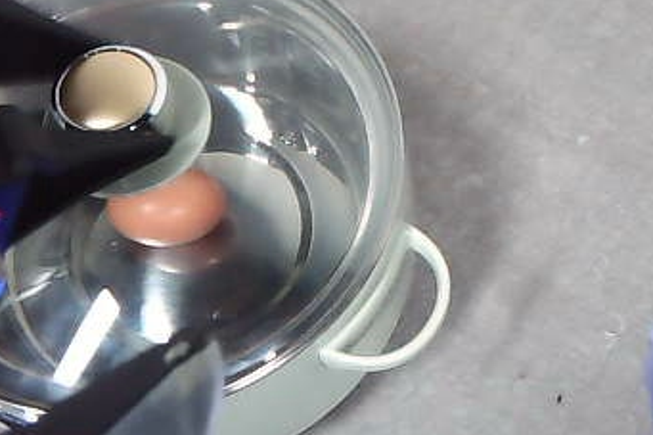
fingertip-to-reddish-brown egg located at 165,209 distance - 33.9cm
the pot located at 382,328 camera range - 42.6cm
left or right from the jaws to the pot located at 382,328 - left
